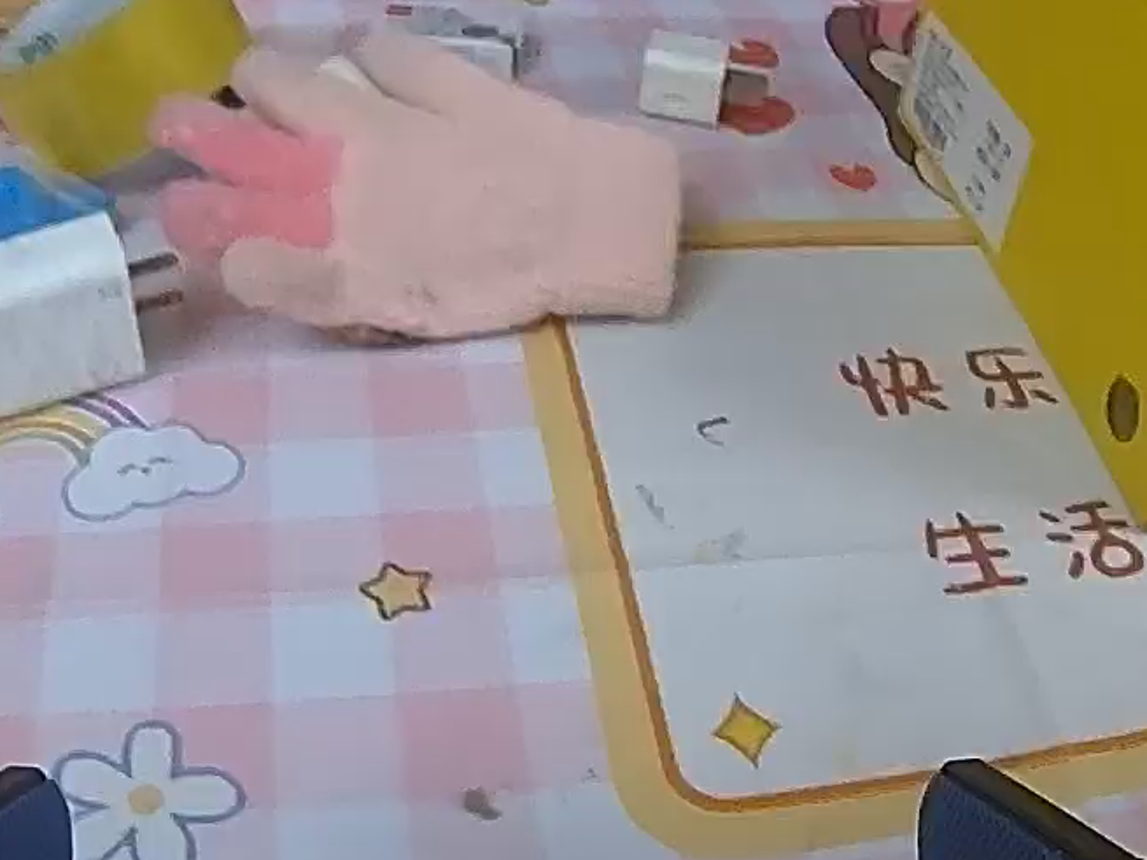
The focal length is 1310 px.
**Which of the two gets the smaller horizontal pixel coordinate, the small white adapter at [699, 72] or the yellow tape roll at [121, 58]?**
The yellow tape roll

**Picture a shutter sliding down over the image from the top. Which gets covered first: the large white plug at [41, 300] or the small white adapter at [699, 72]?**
The small white adapter

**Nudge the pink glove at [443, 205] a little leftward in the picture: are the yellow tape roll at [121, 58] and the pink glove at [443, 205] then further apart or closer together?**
Closer together

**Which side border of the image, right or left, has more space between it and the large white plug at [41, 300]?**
Right

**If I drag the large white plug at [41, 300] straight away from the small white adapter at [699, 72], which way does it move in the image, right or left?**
Left

